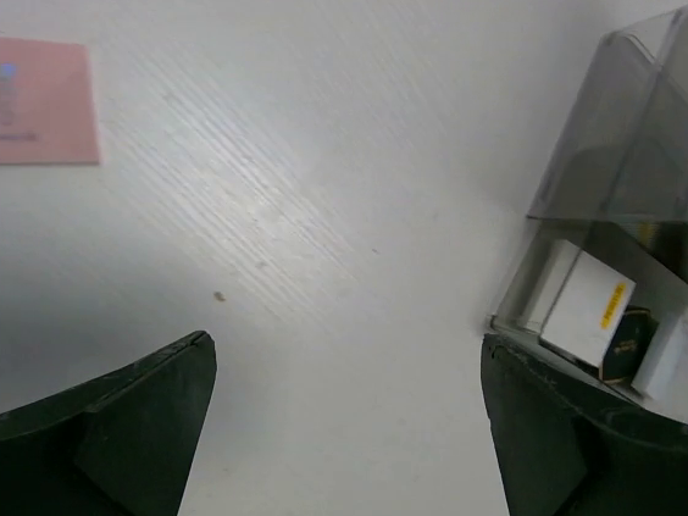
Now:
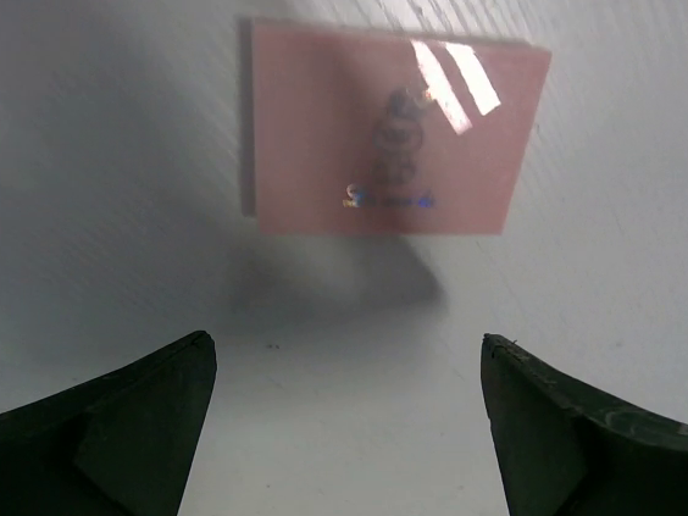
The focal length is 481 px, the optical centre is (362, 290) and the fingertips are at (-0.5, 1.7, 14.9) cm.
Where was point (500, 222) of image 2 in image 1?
[96, 154]
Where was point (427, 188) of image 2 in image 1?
[27, 128]
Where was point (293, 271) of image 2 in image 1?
out of view
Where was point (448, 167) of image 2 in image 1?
[39, 113]
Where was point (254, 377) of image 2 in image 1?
out of view
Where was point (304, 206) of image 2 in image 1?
out of view
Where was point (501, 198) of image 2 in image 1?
[88, 134]
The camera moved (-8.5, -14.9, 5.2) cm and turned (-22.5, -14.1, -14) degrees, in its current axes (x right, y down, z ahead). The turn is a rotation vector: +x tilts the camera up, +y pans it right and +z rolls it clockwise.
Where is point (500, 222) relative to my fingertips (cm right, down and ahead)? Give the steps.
In image 1: (96, 154)
Lens distortion: small
With the camera's turn undone = (96, 154) rotated by (22.5, 14.1, 14) degrees = (261, -120)
Shift in y = -120 - 222 = -342 px
Pixels from centre = -120 - 290 = -410 px
Depth = (focal length * move down - pixels from centre * move ahead) / shift = (481 * (-14.9) - (-410) * 5.2) / (-342) = (-7166.9 - (-2132)) / (-342) = -5034.9 / (-342) = 14.7 cm
Right of the camera = (x - centre x) * depth / focal length = (500 - 362) * 14.7 / 481 = 4.2 cm
Down from the camera = (y - centre y) * depth / focal length = (222 - 290) * 14.7 / 481 = -2.1 cm
From the fingertips = (right, down, depth) - fingertips = (4.2, -2.1, 14.7) - (-0.5, 1.7, 14.9) = (4.7, -3.8, -0.2) cm
Between the fingers? no
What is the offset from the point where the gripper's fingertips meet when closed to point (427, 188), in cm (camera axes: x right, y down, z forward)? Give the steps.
In image 1: (27, 128)
Lens distortion: small
With the camera's turn undone = (27, 128) rotated by (22.5, 14.1, 14) degrees = (194, -165)
Shift in y = -165 - 188 = -353 px
Pixels from centre = -165 - 290 = -455 px
Depth = (focal length * move down - pixels from centre * move ahead) / shift = (481 * (-14.9) - (-455) * 5.2) / (-353) = (-7166.9 - (-2366)) / (-353) = -4800.9 / (-353) = 13.6 cm
Right of the camera = (x - centre x) * depth / focal length = (427 - 362) * 13.6 / 481 = 1.8 cm
Down from the camera = (y - centre y) * depth / focal length = (188 - 290) * 13.6 / 481 = -2.9 cm
From the fingertips = (right, down, depth) - fingertips = (1.8, -2.9, 13.6) - (-0.5, 1.7, 14.9) = (2.3, -4.6, -1.3) cm
Between the fingers? no
